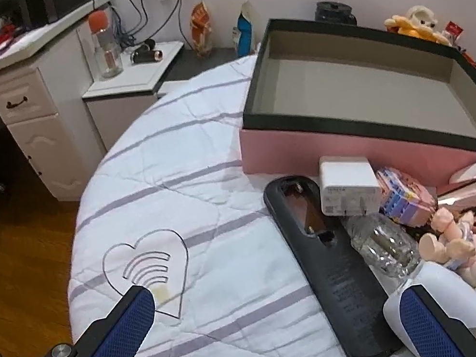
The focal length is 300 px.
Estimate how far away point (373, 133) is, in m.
0.21
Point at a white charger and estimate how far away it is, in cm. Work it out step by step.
Position in the image: (349, 188)
Endpoints: (319, 186), (380, 186)
Apparent span = 380 − 319 = 61 px
True span ≈ 4.1 cm
Distance from the camera = focal length × true span ÷ apparent span = 300 × 4.1 ÷ 61 = 20.2 cm
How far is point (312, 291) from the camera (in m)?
0.18
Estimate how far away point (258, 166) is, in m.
0.24
